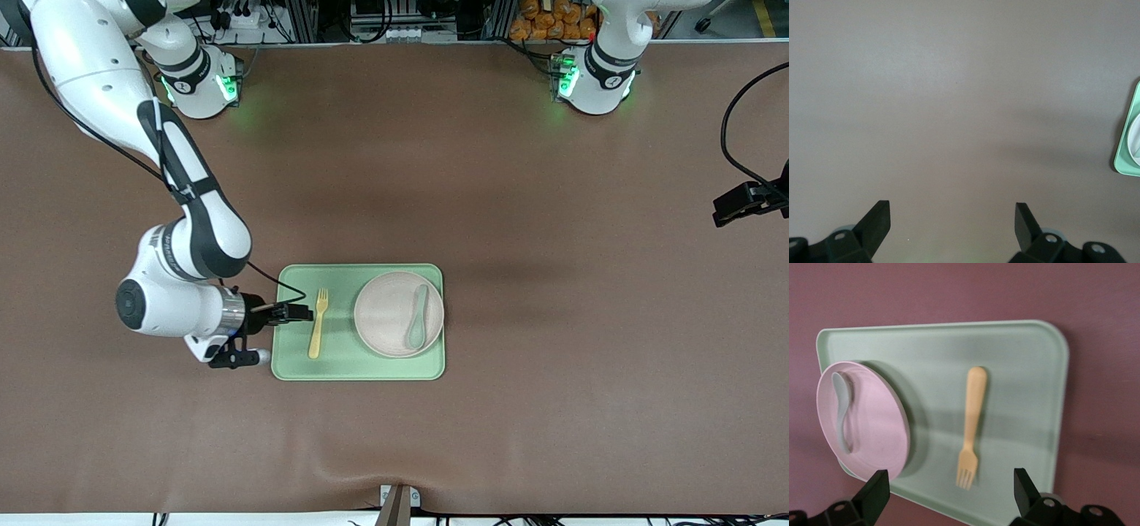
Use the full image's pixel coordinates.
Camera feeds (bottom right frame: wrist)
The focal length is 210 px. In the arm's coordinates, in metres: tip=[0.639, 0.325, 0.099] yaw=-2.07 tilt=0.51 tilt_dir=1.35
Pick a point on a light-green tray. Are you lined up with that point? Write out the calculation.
Light-green tray: at (1019, 372)
Spot straight below the gripper: (995, 428)
Error right in the picture ≈ 0.025 m
Error up in the picture ≈ 0.065 m
Picture right, in the arm's axes = (cos(yaw), sin(yaw)) = (cos(-2.07), sin(-2.07)) = (-0.479, -0.878)
Picture up, in the arm's axes = (-sin(yaw), cos(yaw)) = (0.878, -0.479)
Move = error right × picture right + error up × picture up = 0.025 × (-0.479, -0.878) + 0.065 × (0.878, -0.479) = (0.045, -0.053) m
Target = tip + move = (0.639, 0.325) + (0.045, -0.053) = (0.684, 0.272) m
Length of the move = √(0.045² + (-0.053)²) = 0.070 m
Lined up (within 0.02 m)? 0.070 ≥ 0.02, so no
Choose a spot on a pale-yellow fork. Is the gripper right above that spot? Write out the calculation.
Pale-yellow fork: at (971, 427)
Spot straight below the gripper: (995, 428)
Error right in the picture ≈ -0.028 m
Error up in the picture ≈ -0.004 m
Picture right, in the arm's axes = (cos(yaw), sin(yaw)) = (cos(-2.07), sin(-2.07)) = (-0.479, -0.878)
Picture up, in the arm's axes = (-sin(yaw), cos(yaw)) = (0.878, -0.479)
Move = error right × picture right + error up × picture up = -0.028 × (-0.479, -0.878) + (-0.004) × (0.878, -0.479) = (0.010, 0.027) m
Target = tip + move = (0.639, 0.325) + (0.010, 0.027) = (0.649, 0.352) m
Length of the move = √(0.010² + 0.027²) = 0.029 m
Lined up (within 0.02 m)? 0.029 ≥ 0.02, so no
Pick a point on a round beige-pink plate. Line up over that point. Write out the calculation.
Round beige-pink plate: at (877, 427)
Spot straight below the gripper: (995, 428)
Error right in the picture ≈ -0.193 m
Error up in the picture ≈ -0.034 m
Picture right, in the arm's axes = (cos(yaw), sin(yaw)) = (cos(-2.07), sin(-2.07)) = (-0.479, -0.878)
Picture up, in the arm's axes = (-sin(yaw), cos(yaw)) = (0.878, -0.479)
Move = error right × picture right + error up × picture up = -0.193 × (-0.479, -0.878) + (-0.034) × (0.878, -0.479) = (0.063, 0.186) m
Target = tip + move = (0.639, 0.325) + (0.063, 0.186) = (0.702, 0.511) m
Length of the move = √(0.063² + 0.186²) = 0.196 m
Lined up before moving (within 0.02 m)? 0.196 ≥ 0.02, so no
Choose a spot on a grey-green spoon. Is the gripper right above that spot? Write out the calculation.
Grey-green spoon: at (843, 411)
Spot straight below the gripper: (995, 428)
Error right in the picture ≈ -0.247 m
Error up in the picture ≈ -0.008 m, after correcting for the viewing angle (in raw pixels, the point is above the landing spot)
Picture right, in the arm's axes = (cos(yaw), sin(yaw)) = (cos(-2.07), sin(-2.07)) = (-0.479, -0.878)
Picture up, in the arm's axes = (-sin(yaw), cos(yaw)) = (0.878, -0.479)
Move = error right × picture right + error up × picture up = -0.247 × (-0.479, -0.878) + (-0.008) × (0.878, -0.479) = (0.111, 0.221) m
Target = tip + move = (0.639, 0.325) + (0.111, 0.221) = (0.750, 0.546) m
Length of the move = √(0.111² + 0.221²) = 0.247 m
Lined up (within 0.02 m)? 0.247 ≥ 0.02, so no
